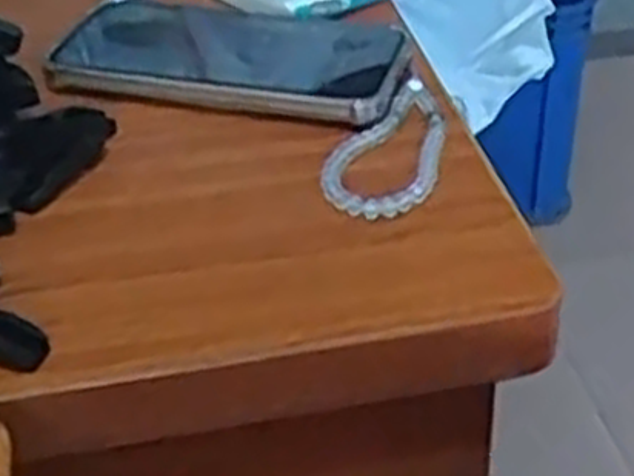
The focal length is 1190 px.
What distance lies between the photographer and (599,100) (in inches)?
67.88

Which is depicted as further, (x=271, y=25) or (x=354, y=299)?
(x=271, y=25)

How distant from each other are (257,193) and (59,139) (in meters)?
0.092

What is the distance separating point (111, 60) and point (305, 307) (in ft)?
0.669

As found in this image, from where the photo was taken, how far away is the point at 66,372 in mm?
421

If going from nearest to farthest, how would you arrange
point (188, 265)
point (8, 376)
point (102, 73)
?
point (8, 376) < point (188, 265) < point (102, 73)

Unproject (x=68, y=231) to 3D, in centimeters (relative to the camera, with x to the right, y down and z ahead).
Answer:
(-10.0, -0.3, 48.9)

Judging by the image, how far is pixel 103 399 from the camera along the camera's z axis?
0.421 metres

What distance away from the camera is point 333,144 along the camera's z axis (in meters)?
0.527

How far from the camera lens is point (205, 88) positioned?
0.555m

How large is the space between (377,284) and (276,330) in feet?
0.147

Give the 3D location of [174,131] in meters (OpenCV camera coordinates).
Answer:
(-0.064, -0.048, 0.543)

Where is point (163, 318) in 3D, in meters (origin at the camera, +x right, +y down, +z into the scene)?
(-0.056, 0.029, 0.443)

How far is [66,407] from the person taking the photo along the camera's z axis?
420 mm

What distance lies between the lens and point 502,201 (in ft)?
1.637

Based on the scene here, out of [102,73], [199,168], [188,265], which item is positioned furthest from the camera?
[102,73]

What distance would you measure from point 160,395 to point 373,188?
0.134 meters

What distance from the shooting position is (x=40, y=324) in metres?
0.438

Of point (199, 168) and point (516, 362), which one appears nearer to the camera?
point (516, 362)

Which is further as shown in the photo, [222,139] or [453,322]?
[222,139]

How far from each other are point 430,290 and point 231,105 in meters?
0.157

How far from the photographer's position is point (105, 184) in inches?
20.20

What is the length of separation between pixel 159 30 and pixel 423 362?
254 millimetres
